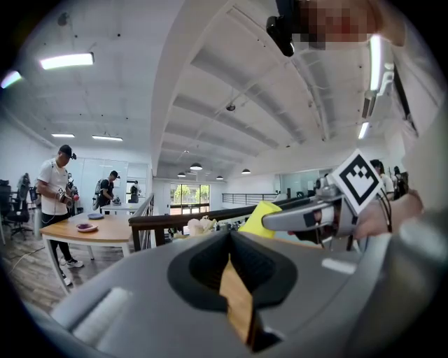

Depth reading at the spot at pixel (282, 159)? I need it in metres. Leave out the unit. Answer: 5.53
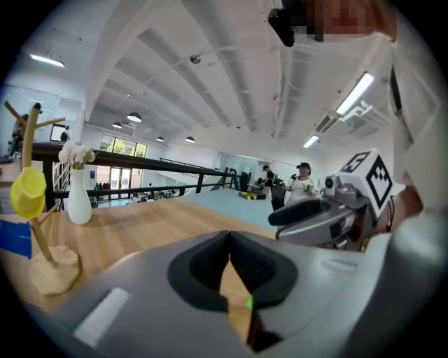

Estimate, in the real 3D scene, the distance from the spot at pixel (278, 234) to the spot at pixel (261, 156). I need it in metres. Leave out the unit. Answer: 5.84
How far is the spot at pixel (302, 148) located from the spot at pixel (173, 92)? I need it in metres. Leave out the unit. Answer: 6.63
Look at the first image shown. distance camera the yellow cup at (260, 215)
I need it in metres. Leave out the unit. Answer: 0.18
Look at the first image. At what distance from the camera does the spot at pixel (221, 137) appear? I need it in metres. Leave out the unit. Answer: 4.93
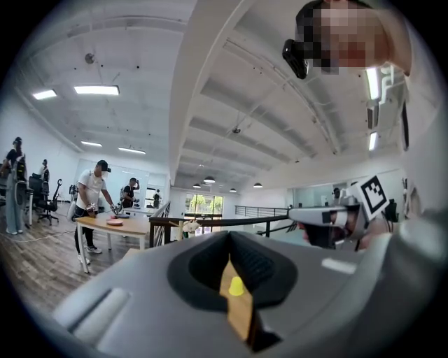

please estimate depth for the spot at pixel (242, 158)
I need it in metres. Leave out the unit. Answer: 5.84
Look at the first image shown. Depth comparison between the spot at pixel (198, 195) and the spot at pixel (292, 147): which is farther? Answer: spot at pixel (198, 195)
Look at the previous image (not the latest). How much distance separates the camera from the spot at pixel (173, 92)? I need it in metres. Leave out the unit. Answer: 3.35
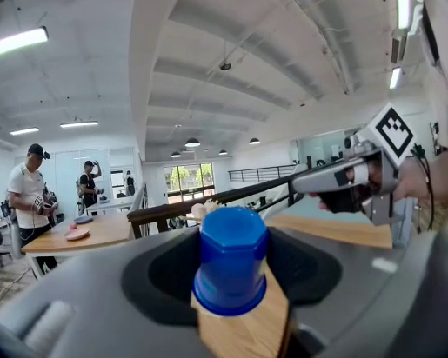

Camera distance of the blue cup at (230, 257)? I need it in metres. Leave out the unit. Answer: 0.08
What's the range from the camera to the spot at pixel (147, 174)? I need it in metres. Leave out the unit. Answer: 6.23
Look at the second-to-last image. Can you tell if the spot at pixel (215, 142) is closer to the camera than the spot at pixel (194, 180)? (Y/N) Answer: Y
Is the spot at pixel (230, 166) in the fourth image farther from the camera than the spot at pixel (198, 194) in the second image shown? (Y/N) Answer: Y
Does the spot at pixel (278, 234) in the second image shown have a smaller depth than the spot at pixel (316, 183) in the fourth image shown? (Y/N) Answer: Y
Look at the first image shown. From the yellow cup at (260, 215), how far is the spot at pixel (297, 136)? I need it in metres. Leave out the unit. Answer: 5.59
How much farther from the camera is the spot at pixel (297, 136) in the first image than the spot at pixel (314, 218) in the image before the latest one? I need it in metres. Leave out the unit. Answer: 4.09
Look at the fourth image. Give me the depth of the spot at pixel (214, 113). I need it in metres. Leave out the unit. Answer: 5.14
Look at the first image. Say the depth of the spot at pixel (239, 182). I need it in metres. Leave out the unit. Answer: 6.94
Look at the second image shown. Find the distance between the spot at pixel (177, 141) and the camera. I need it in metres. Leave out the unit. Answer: 6.27
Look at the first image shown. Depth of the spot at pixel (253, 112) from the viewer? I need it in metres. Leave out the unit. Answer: 3.20
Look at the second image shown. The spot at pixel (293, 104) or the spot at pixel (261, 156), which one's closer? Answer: spot at pixel (293, 104)
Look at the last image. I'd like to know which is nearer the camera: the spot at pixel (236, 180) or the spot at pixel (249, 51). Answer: spot at pixel (249, 51)
